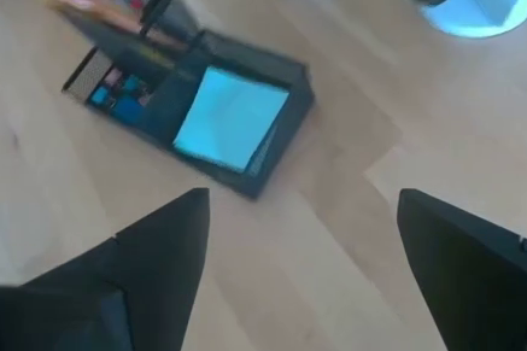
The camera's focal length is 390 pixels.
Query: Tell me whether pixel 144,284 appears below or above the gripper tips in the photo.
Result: below
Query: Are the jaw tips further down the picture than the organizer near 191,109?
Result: yes
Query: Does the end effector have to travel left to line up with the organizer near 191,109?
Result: yes
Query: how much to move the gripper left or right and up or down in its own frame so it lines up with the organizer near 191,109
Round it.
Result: 8 centimeters left, 4 centimeters down
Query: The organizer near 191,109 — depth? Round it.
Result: 35 centimeters
